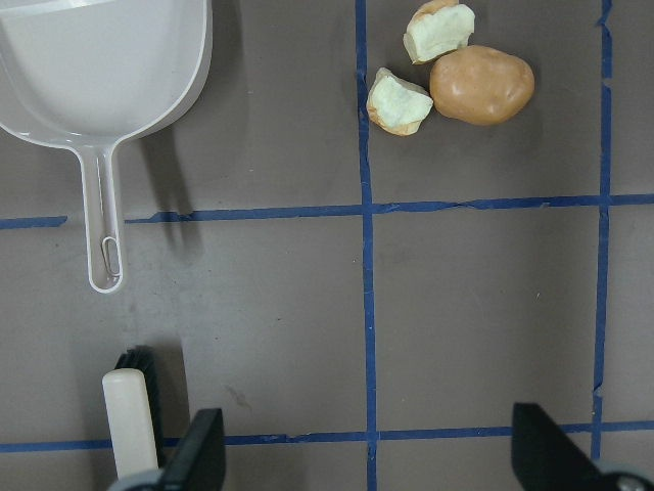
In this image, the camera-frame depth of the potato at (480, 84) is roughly 423 mm.
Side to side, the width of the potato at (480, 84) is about 92 mm.
